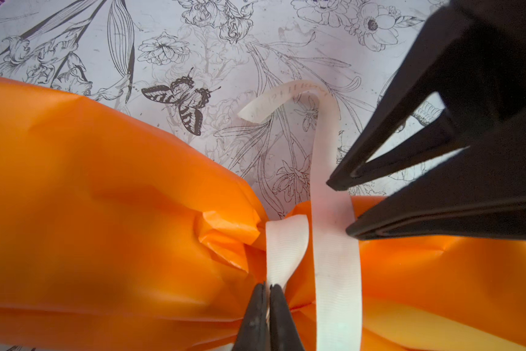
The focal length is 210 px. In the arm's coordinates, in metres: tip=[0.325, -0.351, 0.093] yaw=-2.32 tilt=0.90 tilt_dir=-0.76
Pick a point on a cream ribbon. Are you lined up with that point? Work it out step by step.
Cream ribbon: pixel (334, 269)
Where the gripper would land if lowered straight down: (264, 290)
Gap right in the image ≈ 0.034 m
Gap up in the image ≈ 0.011 m
Image right, in the arm's axes = (cos(yaw), sin(yaw)) = (cos(-2.32), sin(-2.32)) = (-0.681, -0.732)
Image up, in the arm's axes = (-sin(yaw), cos(yaw)) = (0.732, -0.681)
Move = gap right × image right + gap up × image up = 0.034 × (-0.681, -0.732) + 0.011 × (0.732, -0.681) = (-0.015, -0.032) m
New position = tip + move = (0.325, -0.351) + (-0.015, -0.032) = (0.310, -0.383) m
Distance to move = √((-0.015)² + (-0.032)²) = 0.035 m
Lined up (within 0.02 m)? 0.035 ≥ 0.02, so no
